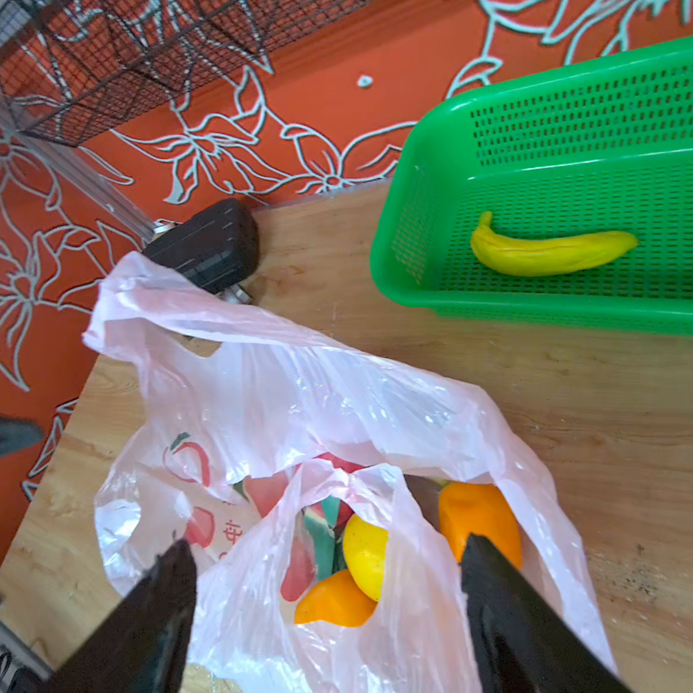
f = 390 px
From where this photo was taken, how far away is the banana? -> I'd estimate 387 millimetres.
How far do the arm's fingertips sit from the plastic bag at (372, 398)? -> roughly 152 millimetres
I need to line up with the banana. How far sideways? -> Estimate: 224 millimetres right.
I need the approach-axis distance from the fingertips to the yellow fruit at (364, 537). -> Approximately 146 millimetres.
